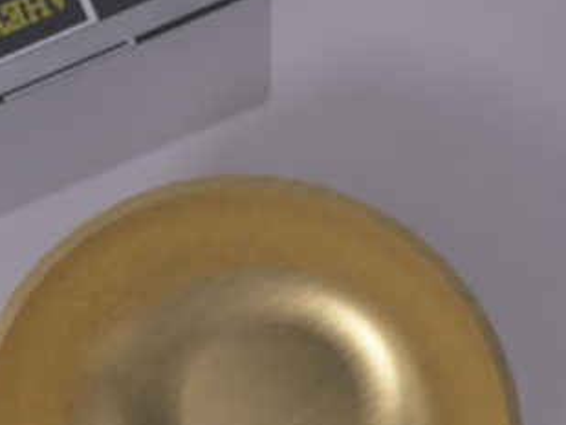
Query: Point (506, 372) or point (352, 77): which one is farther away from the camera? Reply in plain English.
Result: In this photo, of point (506, 372) and point (352, 77), the more distant one is point (352, 77).
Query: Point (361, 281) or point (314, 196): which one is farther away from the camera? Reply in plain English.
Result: In this photo, of point (361, 281) and point (314, 196), the more distant one is point (361, 281).
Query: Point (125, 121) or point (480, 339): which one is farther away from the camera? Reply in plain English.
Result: In this photo, of point (125, 121) and point (480, 339), the more distant one is point (125, 121).
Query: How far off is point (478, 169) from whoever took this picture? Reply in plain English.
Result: The z-distance from the camera to point (478, 169) is 21.6 centimeters.
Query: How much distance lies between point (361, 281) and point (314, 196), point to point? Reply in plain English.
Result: The distance from point (361, 281) to point (314, 196) is 3.8 centimeters.
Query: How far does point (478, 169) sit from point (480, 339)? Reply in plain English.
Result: From point (480, 339) to point (478, 169) it is 5.5 centimeters.
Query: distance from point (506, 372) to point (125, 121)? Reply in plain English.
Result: The distance separating point (506, 372) and point (125, 121) is roughly 12.0 centimeters.
